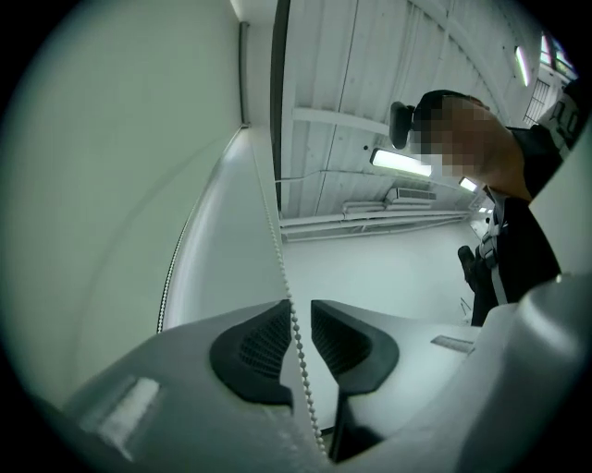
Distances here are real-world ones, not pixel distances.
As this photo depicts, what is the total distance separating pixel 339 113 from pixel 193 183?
4.459ft

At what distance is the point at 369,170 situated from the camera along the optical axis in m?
1.671

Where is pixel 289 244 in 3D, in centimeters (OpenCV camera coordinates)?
(-10.1, 16.6, 206.0)

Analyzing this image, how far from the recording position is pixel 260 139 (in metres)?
0.705

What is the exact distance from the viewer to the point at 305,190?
1.810m

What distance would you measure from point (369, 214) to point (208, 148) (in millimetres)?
2058

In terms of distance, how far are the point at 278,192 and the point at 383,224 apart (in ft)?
6.159

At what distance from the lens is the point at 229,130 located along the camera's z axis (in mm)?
564

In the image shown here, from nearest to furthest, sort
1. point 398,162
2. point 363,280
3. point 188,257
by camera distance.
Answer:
point 188,257 < point 398,162 < point 363,280

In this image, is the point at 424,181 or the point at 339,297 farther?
the point at 424,181

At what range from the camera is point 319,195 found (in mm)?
1907

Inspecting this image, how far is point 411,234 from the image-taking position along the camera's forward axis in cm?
243.6

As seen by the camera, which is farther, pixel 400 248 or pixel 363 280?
pixel 400 248

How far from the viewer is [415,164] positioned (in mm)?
1309

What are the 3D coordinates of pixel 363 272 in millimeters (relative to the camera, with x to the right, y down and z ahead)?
(958, 571, 1849)

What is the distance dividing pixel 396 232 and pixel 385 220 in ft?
1.804

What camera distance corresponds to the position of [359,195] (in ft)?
6.569

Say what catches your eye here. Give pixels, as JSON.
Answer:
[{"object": "pale rectangular sticker", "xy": [125, 415]}]
